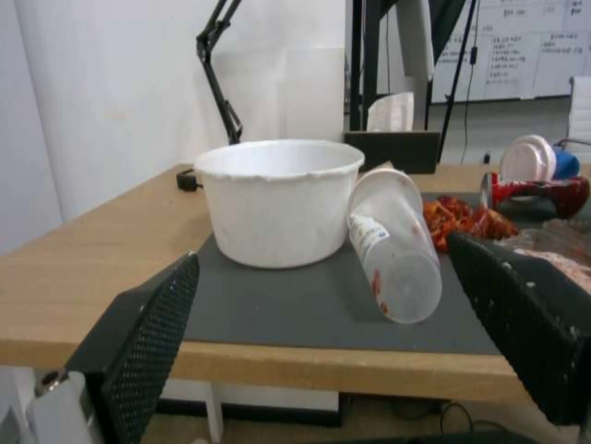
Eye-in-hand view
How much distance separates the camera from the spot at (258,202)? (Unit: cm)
31.9
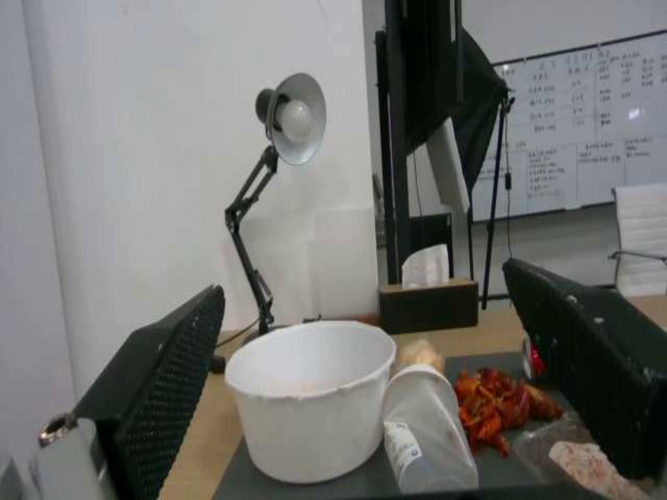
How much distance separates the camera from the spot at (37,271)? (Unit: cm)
85.6
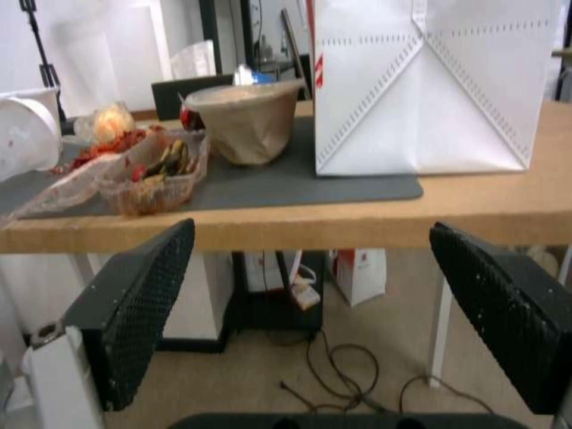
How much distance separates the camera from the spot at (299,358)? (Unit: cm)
112.8
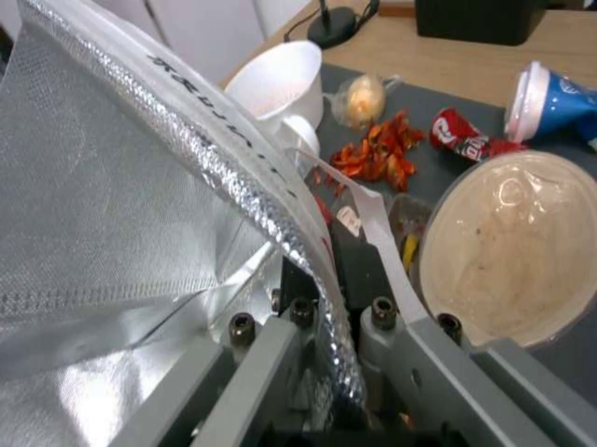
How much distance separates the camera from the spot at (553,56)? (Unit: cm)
54.2
